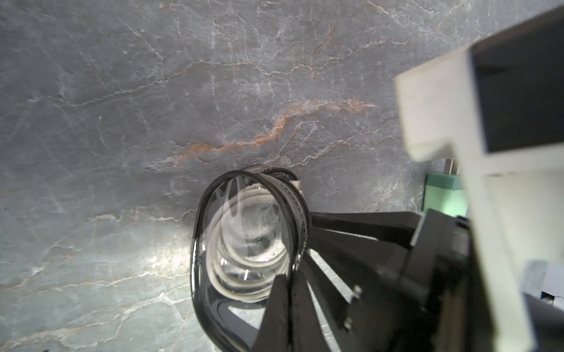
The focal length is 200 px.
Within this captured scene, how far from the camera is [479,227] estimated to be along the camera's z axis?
0.213ft

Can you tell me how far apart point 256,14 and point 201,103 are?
7.2 centimetres

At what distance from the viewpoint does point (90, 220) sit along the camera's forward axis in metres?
0.120

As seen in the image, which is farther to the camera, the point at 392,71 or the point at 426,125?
the point at 392,71

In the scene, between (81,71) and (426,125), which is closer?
(426,125)

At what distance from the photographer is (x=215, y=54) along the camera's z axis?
134 millimetres

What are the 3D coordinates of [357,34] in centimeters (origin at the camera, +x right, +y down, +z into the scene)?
(6.4, -11.4, 17.2)

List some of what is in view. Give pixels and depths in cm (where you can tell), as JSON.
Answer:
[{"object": "coil", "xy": [220, 283]}, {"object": "mint-green charger block", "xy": [442, 195], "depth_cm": 21.4}, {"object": "oval clear pouch", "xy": [198, 231]}]

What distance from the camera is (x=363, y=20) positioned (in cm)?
17.3

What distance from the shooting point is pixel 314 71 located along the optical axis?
0.532ft

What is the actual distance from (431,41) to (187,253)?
29.5 cm

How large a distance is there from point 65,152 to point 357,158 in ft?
0.686

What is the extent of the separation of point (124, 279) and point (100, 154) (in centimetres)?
7.7

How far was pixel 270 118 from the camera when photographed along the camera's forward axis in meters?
0.153

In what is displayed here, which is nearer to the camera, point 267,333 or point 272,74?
point 267,333

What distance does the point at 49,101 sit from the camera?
108 mm

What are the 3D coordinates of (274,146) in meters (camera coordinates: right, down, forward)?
(-0.008, -0.020, 0.157)

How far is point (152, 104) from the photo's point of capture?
0.409ft
